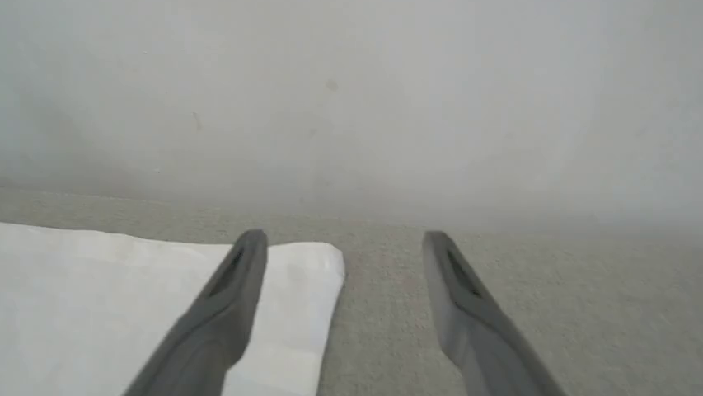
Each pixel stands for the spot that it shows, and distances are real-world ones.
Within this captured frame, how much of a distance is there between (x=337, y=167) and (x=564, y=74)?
215 millimetres

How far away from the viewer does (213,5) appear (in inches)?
11.64

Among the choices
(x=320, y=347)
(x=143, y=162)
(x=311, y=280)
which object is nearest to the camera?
(x=320, y=347)

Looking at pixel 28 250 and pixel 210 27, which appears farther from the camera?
pixel 210 27

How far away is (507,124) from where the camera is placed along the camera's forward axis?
0.363 metres

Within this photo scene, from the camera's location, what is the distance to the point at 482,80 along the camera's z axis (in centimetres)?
33.2

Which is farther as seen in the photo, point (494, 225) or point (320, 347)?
point (494, 225)

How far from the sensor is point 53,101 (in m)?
0.364

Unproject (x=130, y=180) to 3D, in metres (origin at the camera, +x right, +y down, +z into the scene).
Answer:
(-0.240, -0.019, 0.434)

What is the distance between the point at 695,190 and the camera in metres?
0.408

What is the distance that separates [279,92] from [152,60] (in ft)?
0.352

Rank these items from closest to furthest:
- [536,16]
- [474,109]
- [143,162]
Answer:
[536,16] < [474,109] < [143,162]

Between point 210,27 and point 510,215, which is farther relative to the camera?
point 510,215

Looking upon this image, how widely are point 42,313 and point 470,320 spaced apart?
0.741 ft

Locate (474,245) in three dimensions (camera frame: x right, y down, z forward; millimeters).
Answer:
(80, 31, 269)

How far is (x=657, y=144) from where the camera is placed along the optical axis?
0.369m

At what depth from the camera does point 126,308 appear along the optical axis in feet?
0.697

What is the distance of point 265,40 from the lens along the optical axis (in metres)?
0.315

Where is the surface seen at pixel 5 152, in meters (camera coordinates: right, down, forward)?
(-0.365, -0.048, 0.412)

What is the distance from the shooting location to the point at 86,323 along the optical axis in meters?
0.204

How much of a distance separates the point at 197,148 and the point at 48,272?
0.640 ft

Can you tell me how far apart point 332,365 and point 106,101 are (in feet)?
1.046

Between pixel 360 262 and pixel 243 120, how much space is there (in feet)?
0.639
